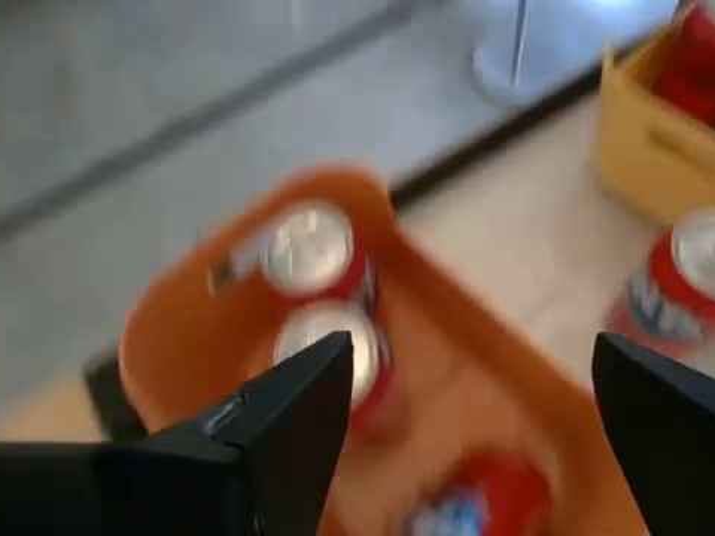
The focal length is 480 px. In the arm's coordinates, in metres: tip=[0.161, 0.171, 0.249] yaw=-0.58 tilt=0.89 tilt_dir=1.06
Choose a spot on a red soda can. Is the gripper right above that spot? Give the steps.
Red soda can: at (703, 282)
Where the gripper would land: (465, 475)
Gap right in the image ≈ 0.130 m
Gap up in the image ≈ 0.085 m
Image right, in the arm's axes = (cos(yaw), sin(yaw)) = (cos(-0.58), sin(-0.58)) = (0.836, -0.548)
Image up, in the arm's axes = (-sin(yaw), cos(yaw)) = (0.548, 0.836)
Move = gap right × image right + gap up × image up = 0.130 × (0.836, -0.548) + 0.085 × (0.548, 0.836) = (0.155, 0.000) m
New position = tip + move = (0.161, 0.171) + (0.155, 0.000) = (0.316, 0.171) m
Distance to move = √(0.155² + 0.000²) = 0.155 m
Lined up (within 0.02 m)? 0.155 ≥ 0.02, so no
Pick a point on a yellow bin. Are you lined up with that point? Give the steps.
Yellow bin: at (674, 166)
Where the gripper would land: (465, 475)
Gap right in the image ≈ 0.159 m
Gap up in the image ≈ 0.200 m
Image right, in the arm's axes = (cos(yaw), sin(yaw)) = (cos(-0.58), sin(-0.58)) = (0.836, -0.548)
Image up, in the arm's axes = (-sin(yaw), cos(yaw)) = (0.548, 0.836)
Move = gap right × image right + gap up × image up = 0.159 × (0.836, -0.548) + 0.200 × (0.548, 0.836) = (0.243, 0.080) m
New position = tip + move = (0.161, 0.171) + (0.243, 0.080) = (0.404, 0.251) m
Distance to move = √(0.243² + 0.080²) = 0.256 m
Lined up (within 0.02 m)? 0.256 ≥ 0.02, so no
